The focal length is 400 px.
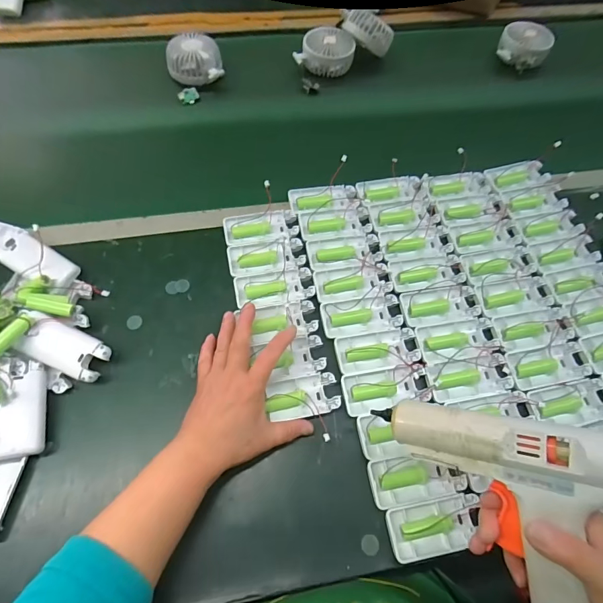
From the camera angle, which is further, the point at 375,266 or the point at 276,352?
the point at 375,266

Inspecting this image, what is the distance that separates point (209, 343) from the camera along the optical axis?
452 millimetres

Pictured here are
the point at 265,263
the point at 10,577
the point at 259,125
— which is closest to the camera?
the point at 10,577

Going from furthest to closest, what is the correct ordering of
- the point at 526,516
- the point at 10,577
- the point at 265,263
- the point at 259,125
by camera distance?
the point at 259,125
the point at 265,263
the point at 10,577
the point at 526,516

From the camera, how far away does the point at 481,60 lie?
76.4 centimetres

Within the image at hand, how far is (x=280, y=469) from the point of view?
41.2cm

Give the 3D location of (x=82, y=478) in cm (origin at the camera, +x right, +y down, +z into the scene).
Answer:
(-21.9, 17.7, 40.2)

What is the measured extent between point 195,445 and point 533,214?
1.766 feet

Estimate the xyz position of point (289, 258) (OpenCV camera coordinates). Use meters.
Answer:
(-0.016, -0.055, 0.515)

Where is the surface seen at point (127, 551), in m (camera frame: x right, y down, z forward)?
(-0.134, 0.193, 0.310)

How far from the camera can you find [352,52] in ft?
2.287

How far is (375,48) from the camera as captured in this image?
722mm

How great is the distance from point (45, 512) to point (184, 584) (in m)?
0.150

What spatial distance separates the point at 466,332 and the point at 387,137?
1.046ft

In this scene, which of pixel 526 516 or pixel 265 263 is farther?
pixel 265 263

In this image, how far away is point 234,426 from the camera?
0.380 m

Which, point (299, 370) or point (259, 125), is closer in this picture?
point (299, 370)

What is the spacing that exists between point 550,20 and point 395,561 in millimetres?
1077

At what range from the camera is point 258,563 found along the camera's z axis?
377 mm

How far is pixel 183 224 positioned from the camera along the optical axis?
1.793 ft

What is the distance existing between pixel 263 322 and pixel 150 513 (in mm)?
222

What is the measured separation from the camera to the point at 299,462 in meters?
0.415

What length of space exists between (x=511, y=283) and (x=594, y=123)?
0.436 m
